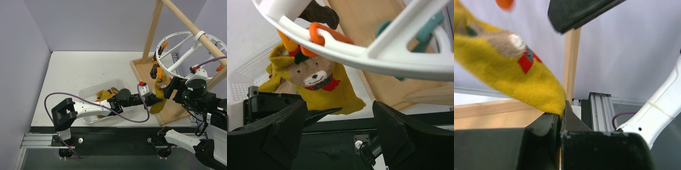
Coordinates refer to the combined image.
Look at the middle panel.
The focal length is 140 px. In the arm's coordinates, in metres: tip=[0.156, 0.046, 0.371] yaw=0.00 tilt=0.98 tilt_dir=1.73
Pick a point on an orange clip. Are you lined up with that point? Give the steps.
Orange clip: pixel (313, 32)
Spot straight below the gripper: (347, 100)
Gap right in the image ≈ 0.003 m
Gap up in the image ≈ 0.045 m
Image right, in the arm's axes = (cos(yaw), sin(yaw)) = (cos(0.00), sin(0.00)) = (1.000, 0.000)
Image up, in the arm's axes = (-sin(yaw), cos(yaw)) = (0.000, 1.000)
Move = gap right × image right + gap up × image up = 0.003 × (1.000, 0.000) + 0.045 × (0.000, 1.000) = (0.003, 0.045) m
Target = tip + move = (0.156, 0.046) + (0.003, 0.045) = (0.159, 0.091) m
Distance to move = √(0.003² + 0.045²) = 0.045 m
Lined up (within 0.02 m)? 0.045 ≥ 0.02, so no
